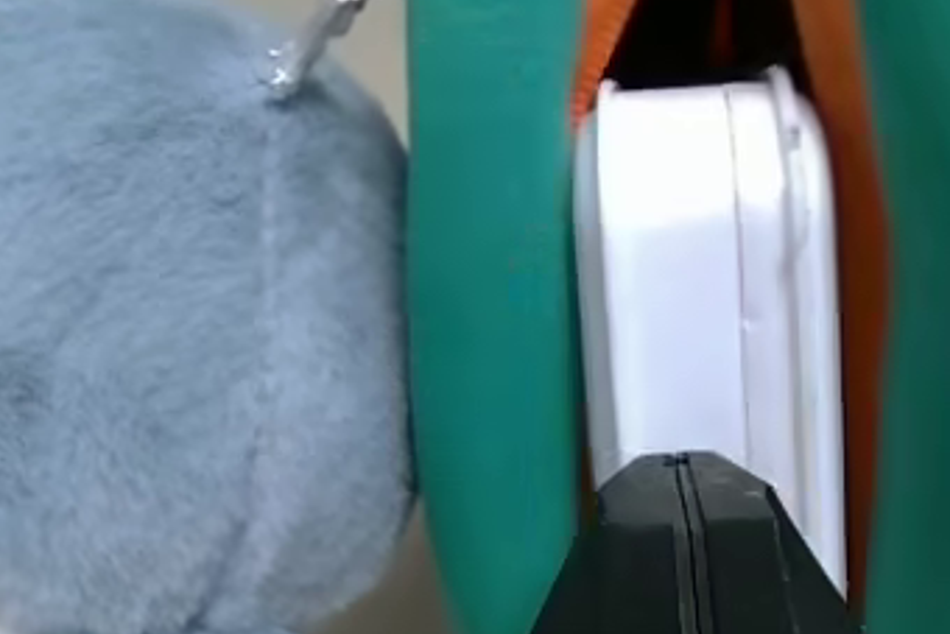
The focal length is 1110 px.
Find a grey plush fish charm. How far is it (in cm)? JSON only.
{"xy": [65, 476], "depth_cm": 12.0}
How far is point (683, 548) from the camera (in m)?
0.096
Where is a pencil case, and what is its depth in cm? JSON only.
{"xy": [711, 280], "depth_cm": 12.2}
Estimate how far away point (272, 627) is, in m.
0.135
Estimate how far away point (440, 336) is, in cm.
13.2
